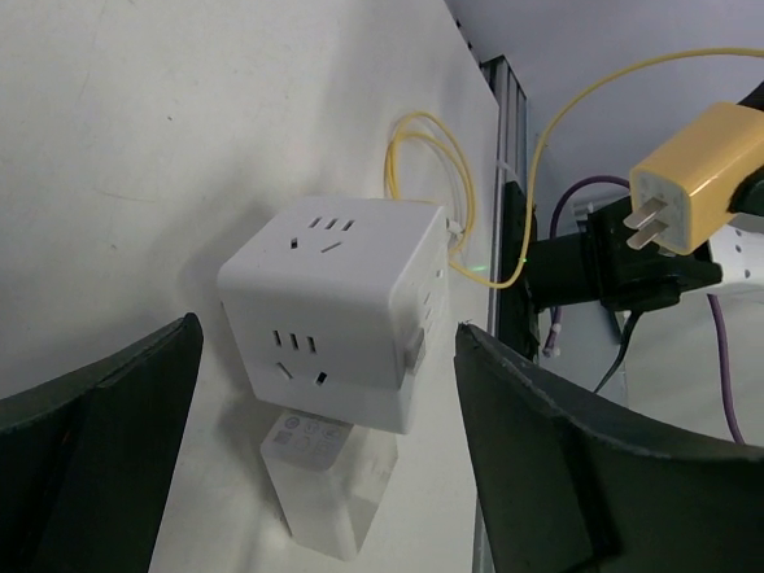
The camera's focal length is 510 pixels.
Q1. Which side of the yellow plug do I put my fingers on to slide it closer to the gripper, right or left, in the camera view?
(A) left
(B) right
A1. B

Q2. After a quarter turn clockwise of the image, which of the yellow plug or the white socket block located at column 332, row 294 lies closer to the left edge?
(A) the yellow plug
(B) the white socket block
A2. B

Q3. Nudging the yellow plug sideways with fingers on its right side in the camera's view: away from the gripper or toward the gripper?
(A) toward the gripper
(B) away from the gripper
A3. A

Q4. Scrolling through this picture from its lower end, which of the yellow plug or the white socket block located at column 332, row 294 do you come across first?
(A) the white socket block
(B) the yellow plug
A4. A

